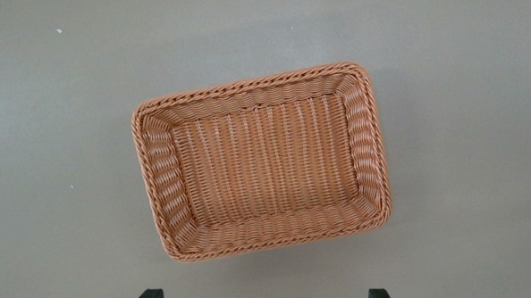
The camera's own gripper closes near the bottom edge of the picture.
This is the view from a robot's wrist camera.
The yellow basket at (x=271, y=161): how far in front of the fingers, along the direction the hand points? Tell me briefly. Answer: About 38.4 centimeters.
In the end effector frame, what up/down move lines me up with the yellow basket? Answer in a sentence. Answer: Move 3.5 centimeters up.
